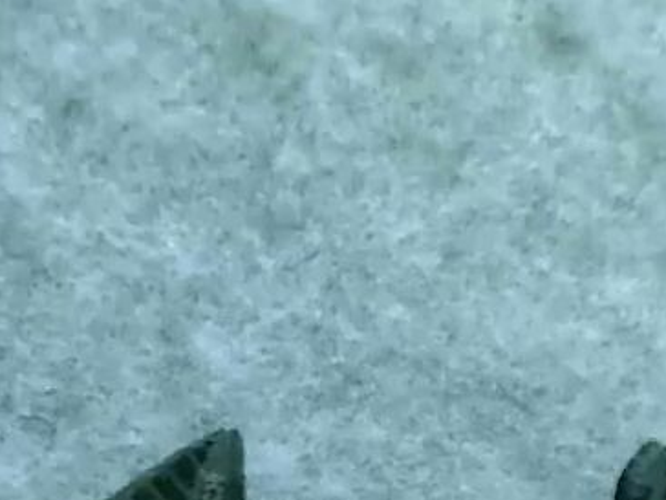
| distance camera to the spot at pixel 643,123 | 5.1 inches |
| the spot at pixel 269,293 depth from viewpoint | 4.9 inches |
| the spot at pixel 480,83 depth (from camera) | 5.0 inches |
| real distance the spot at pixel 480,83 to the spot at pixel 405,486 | 2.4 inches |
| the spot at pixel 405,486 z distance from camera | 4.9 inches |
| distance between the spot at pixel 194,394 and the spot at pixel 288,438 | 0.6 inches |
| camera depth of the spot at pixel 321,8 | 4.9 inches |
